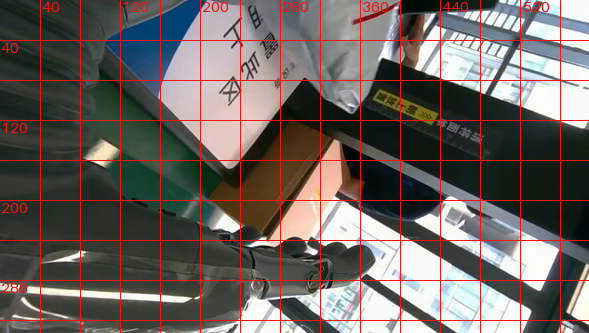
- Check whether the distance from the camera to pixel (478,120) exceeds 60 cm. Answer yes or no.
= No.
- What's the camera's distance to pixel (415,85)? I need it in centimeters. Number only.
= 43.3
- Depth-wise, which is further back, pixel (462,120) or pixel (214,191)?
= pixel (214,191)
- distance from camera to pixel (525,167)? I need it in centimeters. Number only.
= 36.9
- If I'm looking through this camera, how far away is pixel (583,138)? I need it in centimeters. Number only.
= 36.5
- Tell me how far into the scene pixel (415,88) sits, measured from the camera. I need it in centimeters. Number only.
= 43.2
